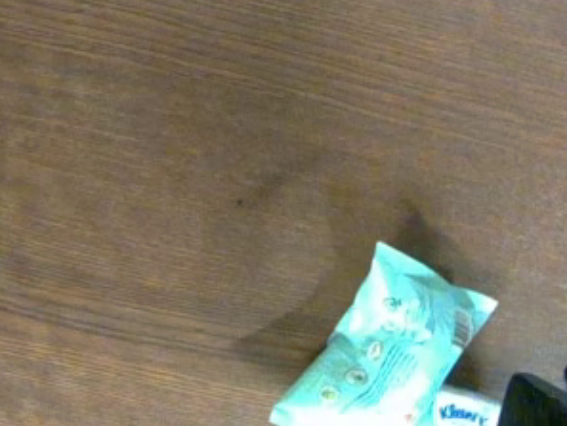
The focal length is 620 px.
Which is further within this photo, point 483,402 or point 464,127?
point 464,127

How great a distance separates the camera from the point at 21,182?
0.354 meters

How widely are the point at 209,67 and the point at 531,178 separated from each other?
0.216 m

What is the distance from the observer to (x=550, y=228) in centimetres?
41.7

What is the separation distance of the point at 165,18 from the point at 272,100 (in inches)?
3.28

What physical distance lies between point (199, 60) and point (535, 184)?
0.226 m

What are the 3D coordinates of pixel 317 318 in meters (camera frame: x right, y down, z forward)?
(0.019, 0.064, 0.386)

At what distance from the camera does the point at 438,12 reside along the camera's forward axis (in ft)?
1.337

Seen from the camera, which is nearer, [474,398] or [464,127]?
[474,398]

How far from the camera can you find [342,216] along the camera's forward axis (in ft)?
1.284

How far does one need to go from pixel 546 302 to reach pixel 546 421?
35.4 cm

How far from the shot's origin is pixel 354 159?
0.394 metres

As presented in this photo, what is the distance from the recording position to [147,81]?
0.370 m

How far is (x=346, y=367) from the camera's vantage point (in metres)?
0.356

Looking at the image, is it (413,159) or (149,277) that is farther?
(413,159)

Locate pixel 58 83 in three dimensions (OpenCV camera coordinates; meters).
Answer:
(-0.137, -0.079, 0.360)

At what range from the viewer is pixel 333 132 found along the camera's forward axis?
0.392m

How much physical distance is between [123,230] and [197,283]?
0.055m

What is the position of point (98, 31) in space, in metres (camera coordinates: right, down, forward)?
(-0.114, -0.111, 0.365)

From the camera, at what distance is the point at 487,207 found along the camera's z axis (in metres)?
0.409

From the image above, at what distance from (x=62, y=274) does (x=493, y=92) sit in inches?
11.52
